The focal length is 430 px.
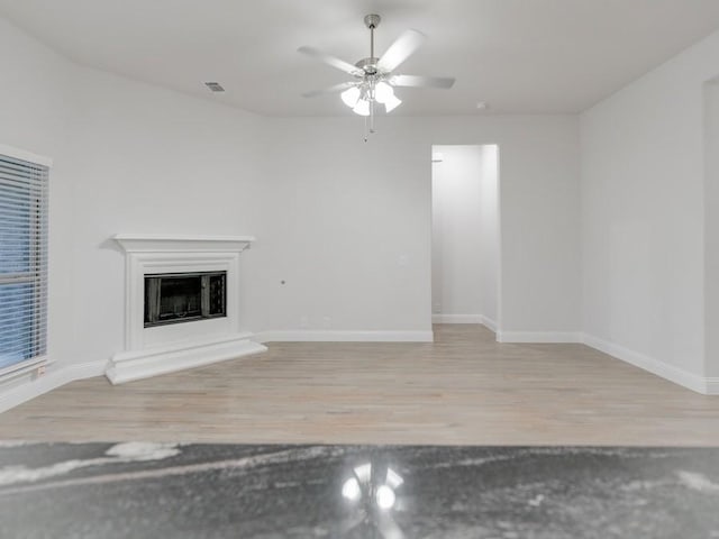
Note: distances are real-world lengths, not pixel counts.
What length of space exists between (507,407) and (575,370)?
57.2 inches

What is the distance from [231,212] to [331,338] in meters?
2.05

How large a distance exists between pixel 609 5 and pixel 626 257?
2601mm

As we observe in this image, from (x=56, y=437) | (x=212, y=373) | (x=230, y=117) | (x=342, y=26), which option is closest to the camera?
(x=56, y=437)

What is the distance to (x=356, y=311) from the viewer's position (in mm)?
5680

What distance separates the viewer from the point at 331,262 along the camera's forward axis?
569 centimetres

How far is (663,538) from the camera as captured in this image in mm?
494

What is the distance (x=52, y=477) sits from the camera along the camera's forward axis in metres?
0.65

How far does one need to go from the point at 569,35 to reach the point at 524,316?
3307 millimetres

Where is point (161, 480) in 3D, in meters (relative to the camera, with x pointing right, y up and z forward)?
(-0.30, -0.32, 0.64)

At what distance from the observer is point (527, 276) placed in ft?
18.3

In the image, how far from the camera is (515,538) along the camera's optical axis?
0.50m

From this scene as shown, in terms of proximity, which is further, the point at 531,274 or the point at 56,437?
the point at 531,274

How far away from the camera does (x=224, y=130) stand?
16.8 ft

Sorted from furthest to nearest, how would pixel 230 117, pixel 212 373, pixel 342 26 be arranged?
pixel 230 117, pixel 212 373, pixel 342 26

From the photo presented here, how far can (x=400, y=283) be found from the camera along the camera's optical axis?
18.6 feet

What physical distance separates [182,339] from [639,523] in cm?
468

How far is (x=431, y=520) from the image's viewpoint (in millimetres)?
542

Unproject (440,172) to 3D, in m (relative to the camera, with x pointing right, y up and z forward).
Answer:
(1.39, 1.66, 7.26)

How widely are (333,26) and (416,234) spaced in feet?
9.46

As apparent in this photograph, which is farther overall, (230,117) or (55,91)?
(230,117)

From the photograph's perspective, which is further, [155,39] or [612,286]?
[612,286]

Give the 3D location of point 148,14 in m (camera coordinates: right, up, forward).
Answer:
(-1.59, 1.93, 3.21)
